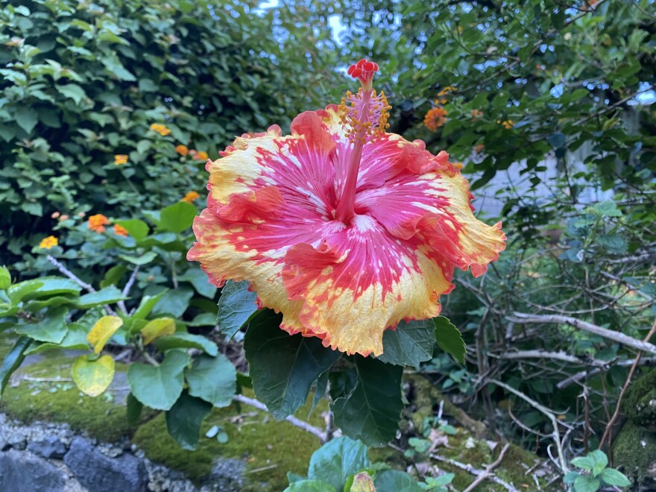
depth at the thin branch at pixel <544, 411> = 40 cm
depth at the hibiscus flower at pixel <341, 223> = 24 cm
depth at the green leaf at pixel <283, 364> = 22 cm
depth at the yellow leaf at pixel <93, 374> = 37 cm
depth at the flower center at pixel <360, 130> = 24 cm
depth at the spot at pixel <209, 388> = 39 cm
